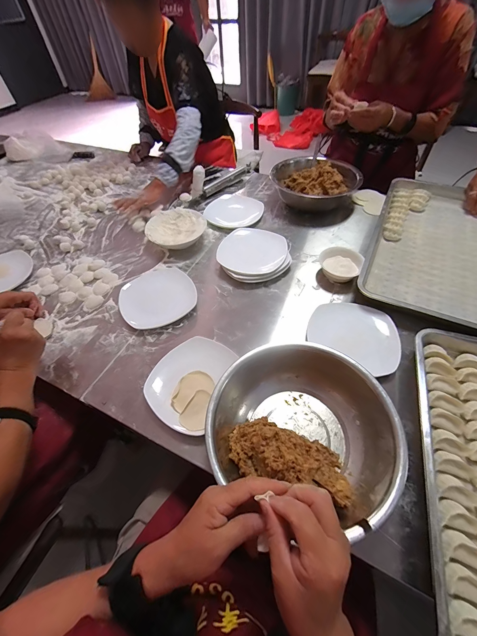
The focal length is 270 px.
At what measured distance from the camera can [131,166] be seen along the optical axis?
1097 millimetres

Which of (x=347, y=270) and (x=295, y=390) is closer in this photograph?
(x=295, y=390)

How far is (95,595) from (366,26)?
1.413m

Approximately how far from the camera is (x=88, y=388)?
534mm

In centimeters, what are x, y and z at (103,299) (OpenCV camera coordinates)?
(-33.7, -4.7, 67.3)

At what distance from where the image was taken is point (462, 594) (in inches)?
12.65

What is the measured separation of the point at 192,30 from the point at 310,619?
3.047 m

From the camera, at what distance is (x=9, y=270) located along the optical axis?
69.8cm

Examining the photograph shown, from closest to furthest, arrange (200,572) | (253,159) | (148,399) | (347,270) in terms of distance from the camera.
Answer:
(200,572), (148,399), (347,270), (253,159)

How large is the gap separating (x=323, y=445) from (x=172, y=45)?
1209 mm

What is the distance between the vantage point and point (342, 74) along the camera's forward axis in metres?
0.933

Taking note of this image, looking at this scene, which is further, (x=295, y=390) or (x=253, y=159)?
(x=253, y=159)

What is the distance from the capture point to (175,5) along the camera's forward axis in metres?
1.837

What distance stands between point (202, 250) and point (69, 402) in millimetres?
500

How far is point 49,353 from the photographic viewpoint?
583 millimetres

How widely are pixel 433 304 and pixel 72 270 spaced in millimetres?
902

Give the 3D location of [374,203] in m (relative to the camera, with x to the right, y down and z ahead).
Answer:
(0.436, -0.366, 0.860)

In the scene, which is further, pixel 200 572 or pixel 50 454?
pixel 50 454

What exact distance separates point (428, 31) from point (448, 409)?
1.021m

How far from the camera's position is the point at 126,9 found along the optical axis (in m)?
0.783

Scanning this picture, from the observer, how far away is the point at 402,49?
0.796 m

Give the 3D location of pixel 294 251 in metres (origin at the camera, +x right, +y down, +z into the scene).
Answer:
(0.156, -0.187, 0.758)

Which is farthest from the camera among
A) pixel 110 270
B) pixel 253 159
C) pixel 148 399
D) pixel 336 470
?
pixel 253 159
